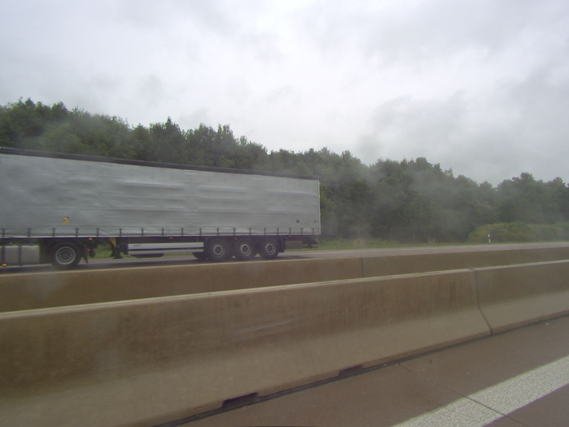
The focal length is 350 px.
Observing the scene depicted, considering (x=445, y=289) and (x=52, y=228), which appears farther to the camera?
(x=52, y=228)

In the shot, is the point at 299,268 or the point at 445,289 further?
the point at 299,268

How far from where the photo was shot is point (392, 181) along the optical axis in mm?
63835

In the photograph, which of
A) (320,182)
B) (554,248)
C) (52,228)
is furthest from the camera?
(320,182)

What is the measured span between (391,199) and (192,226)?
52.7 meters

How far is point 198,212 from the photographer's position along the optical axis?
15.1 meters

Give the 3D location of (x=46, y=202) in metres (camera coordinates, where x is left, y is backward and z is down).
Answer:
(8.30, -12.11, -0.37)

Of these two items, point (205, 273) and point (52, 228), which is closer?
point (205, 273)

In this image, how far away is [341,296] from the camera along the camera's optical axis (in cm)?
356

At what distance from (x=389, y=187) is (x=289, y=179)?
165 feet

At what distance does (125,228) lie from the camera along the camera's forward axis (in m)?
13.4

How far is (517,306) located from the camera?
520cm

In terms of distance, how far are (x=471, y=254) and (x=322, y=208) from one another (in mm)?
10164

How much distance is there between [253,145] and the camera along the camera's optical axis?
219 feet

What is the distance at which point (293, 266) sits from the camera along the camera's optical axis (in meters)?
5.98

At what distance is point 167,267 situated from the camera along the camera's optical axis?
4848 mm

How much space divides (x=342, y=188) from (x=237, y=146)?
1431 inches

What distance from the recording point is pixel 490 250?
922 centimetres

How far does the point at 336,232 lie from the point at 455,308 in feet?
46.5

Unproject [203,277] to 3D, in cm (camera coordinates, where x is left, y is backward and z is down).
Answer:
(119, -513, 89)

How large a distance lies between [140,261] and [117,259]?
283 millimetres

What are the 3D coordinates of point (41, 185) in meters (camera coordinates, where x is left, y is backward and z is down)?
(8.48, -12.07, -0.92)

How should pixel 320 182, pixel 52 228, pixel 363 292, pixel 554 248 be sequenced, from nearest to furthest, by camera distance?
pixel 363 292
pixel 554 248
pixel 52 228
pixel 320 182
